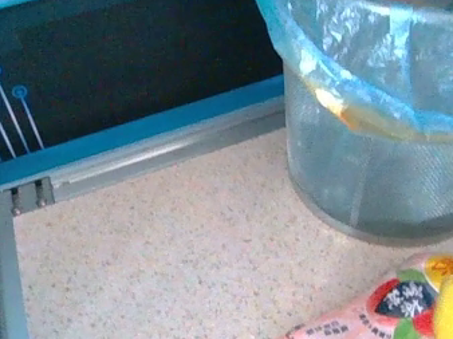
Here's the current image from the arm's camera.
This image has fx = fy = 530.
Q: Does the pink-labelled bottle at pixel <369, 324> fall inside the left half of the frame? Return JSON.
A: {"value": "no"}
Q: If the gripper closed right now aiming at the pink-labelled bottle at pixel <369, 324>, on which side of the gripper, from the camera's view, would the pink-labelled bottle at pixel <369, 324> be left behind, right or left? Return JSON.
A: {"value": "right"}
